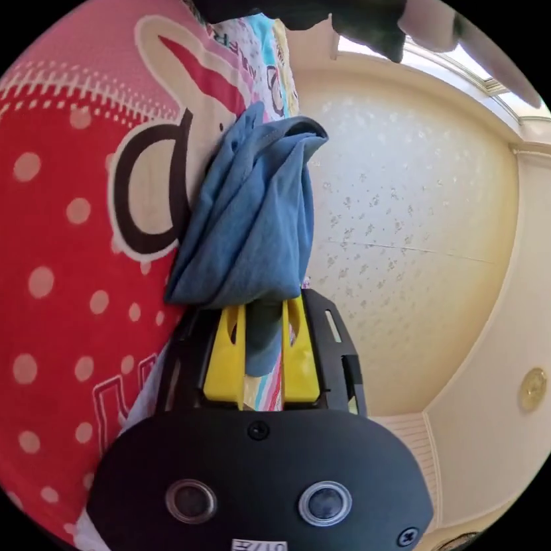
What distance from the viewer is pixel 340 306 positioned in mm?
1591

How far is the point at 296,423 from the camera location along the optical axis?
45 millimetres

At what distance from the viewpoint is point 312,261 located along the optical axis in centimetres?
148.9

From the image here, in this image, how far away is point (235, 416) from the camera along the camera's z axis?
0.152ft
